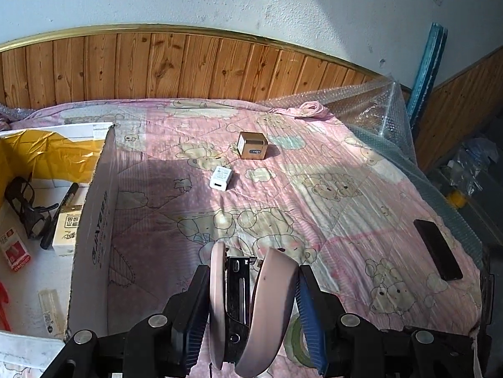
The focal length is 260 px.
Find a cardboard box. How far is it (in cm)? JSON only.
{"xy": [252, 145], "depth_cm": 53.1}
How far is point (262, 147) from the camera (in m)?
0.540
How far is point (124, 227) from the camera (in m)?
0.344
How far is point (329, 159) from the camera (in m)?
0.648
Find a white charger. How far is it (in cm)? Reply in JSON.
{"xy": [222, 175], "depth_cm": 45.9}
